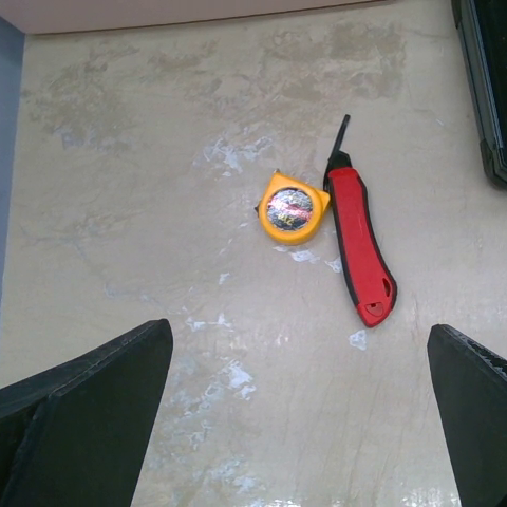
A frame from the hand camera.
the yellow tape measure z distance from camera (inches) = 15.8
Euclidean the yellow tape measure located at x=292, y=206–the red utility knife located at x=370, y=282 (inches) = 3.8
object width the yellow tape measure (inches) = 2.2
